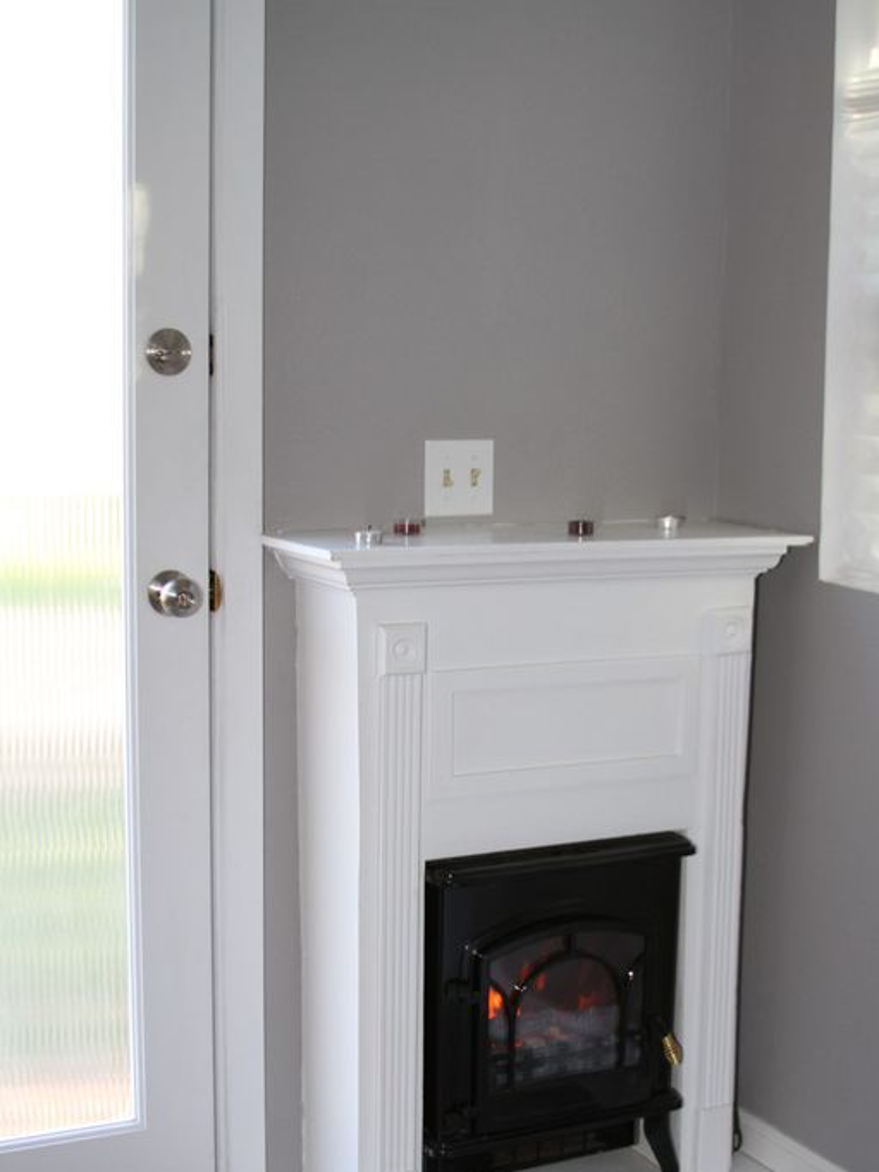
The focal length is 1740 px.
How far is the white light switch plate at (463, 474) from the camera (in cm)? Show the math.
Edge pixels: (459, 440), (459, 518)
True size ≈ 11.8 cm
Size in the image = 518 - 440 = 78 px
Depth = focal length · true size / size in the image = 1740 · 11.8 / 78 = 263.2 cm
